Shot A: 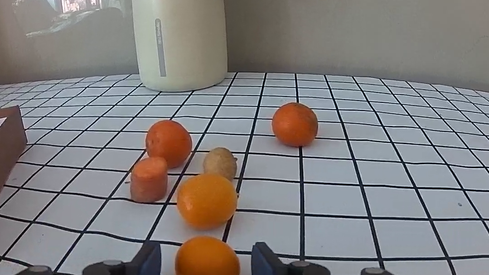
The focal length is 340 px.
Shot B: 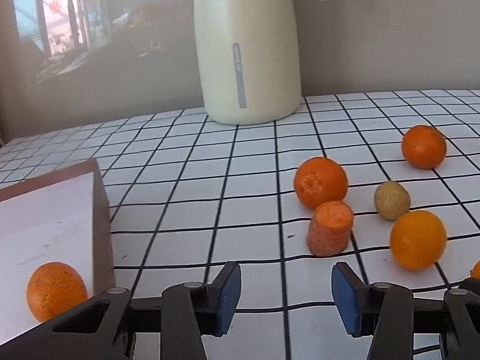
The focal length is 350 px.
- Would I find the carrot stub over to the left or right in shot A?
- Left
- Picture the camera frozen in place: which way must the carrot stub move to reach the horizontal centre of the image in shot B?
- Left
